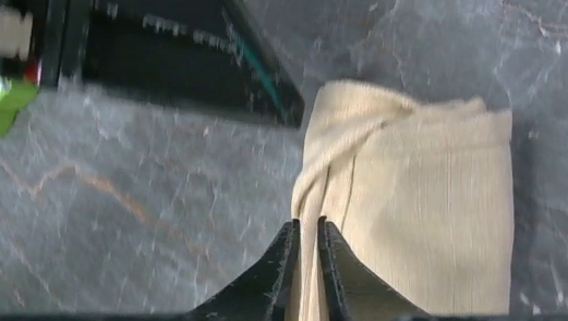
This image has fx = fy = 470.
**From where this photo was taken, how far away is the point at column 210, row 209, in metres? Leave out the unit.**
0.248

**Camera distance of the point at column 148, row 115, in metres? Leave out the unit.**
0.278

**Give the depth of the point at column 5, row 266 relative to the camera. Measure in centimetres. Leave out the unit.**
33.7

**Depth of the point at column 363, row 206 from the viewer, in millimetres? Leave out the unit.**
178

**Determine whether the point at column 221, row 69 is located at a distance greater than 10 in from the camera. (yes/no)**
No

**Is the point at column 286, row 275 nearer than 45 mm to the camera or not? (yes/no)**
No

